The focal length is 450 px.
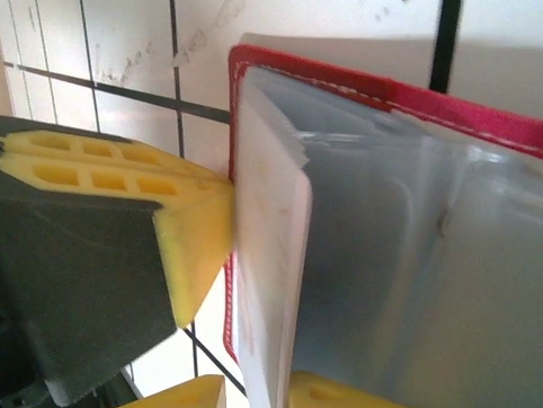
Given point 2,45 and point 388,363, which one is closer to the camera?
point 388,363

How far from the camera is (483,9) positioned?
7.1 centimetres

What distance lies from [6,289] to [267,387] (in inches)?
2.29

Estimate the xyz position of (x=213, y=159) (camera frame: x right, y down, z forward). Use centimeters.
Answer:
(-1.9, -1.4, 14.5)

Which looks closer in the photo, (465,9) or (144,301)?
(465,9)

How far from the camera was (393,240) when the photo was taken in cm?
7.6

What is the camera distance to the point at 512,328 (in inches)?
2.58

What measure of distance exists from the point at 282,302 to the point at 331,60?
5.2 cm

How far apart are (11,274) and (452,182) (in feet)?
0.27

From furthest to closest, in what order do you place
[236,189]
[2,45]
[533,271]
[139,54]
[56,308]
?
[2,45]
[139,54]
[236,189]
[56,308]
[533,271]

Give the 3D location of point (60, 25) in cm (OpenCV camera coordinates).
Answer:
(-12.3, -10.4, 25.6)

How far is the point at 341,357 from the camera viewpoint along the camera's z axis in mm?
87

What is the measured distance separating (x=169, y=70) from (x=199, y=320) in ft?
0.33

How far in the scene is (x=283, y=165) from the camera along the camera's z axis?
0.08 meters

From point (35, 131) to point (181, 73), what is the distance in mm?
53

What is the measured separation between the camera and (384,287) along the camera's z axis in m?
0.08

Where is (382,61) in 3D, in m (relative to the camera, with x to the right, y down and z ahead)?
(0.021, -0.027, 0.087)

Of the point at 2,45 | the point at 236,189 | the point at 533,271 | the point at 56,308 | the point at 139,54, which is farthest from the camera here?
the point at 2,45

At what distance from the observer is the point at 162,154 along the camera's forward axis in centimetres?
13.3

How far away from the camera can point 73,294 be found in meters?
0.09

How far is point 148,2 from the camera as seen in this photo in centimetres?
16.0
